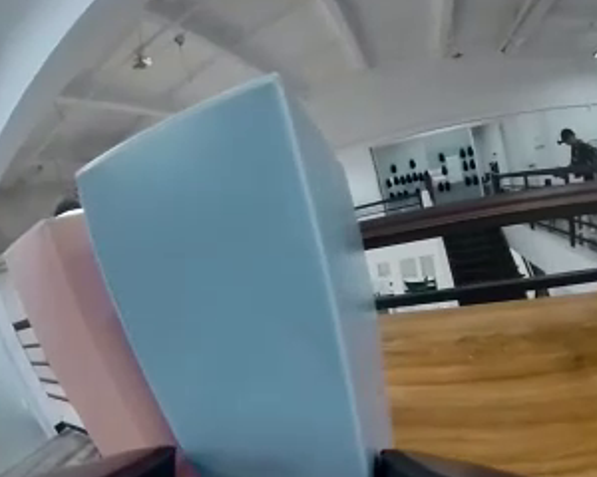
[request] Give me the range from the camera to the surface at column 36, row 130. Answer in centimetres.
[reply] 319.2 centimetres, roughly.
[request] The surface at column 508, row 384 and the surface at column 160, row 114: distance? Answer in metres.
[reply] That's roughly 5.166 metres.
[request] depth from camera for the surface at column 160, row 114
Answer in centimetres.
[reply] About 437.6 centimetres.
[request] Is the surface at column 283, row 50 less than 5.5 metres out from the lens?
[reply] yes
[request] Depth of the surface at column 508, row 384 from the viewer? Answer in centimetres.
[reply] 35.3 centimetres, roughly.
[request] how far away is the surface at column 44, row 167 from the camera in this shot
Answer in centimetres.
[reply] 405.5 centimetres.
